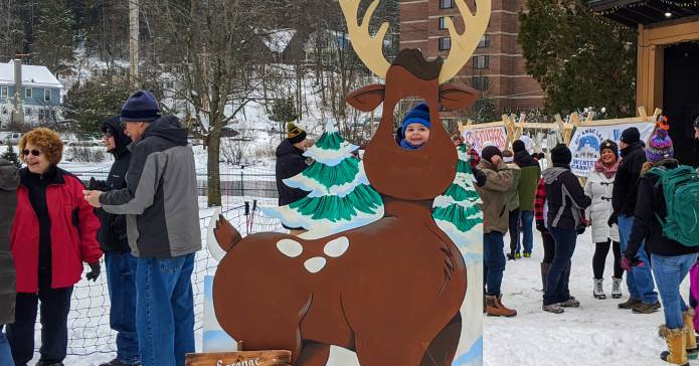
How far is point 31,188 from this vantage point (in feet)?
17.4

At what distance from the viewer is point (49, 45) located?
68.1 meters

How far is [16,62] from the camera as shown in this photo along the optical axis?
32.5 m

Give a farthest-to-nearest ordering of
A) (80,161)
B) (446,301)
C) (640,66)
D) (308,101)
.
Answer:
(308,101)
(80,161)
(640,66)
(446,301)

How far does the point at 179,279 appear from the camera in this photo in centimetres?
494

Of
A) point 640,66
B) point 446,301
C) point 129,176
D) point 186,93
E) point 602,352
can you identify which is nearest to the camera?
point 446,301

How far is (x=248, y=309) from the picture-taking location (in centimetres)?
367

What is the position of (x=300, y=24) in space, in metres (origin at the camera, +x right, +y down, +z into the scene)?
(-1.23, -4.00, 21.08)

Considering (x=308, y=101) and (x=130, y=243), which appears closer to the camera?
(x=130, y=243)

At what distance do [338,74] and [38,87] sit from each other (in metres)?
36.0

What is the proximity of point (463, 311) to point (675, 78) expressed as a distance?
45.6 ft

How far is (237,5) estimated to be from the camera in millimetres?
18421

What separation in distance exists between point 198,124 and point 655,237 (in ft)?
49.3

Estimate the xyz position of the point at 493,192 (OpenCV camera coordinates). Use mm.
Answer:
(1450, 97, 8203)

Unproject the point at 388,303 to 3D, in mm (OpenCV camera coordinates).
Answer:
(173, 528, 3575)

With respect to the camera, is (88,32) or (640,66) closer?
(640,66)

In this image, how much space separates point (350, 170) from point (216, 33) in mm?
15651

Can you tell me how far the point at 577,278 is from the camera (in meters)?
9.85

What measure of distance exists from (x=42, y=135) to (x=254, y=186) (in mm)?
20296

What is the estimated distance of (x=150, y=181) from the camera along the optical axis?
15.6 feet

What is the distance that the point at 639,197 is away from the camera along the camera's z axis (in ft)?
19.7

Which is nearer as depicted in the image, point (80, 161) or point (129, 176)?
point (129, 176)

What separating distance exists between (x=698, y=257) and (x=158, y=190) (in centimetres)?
389
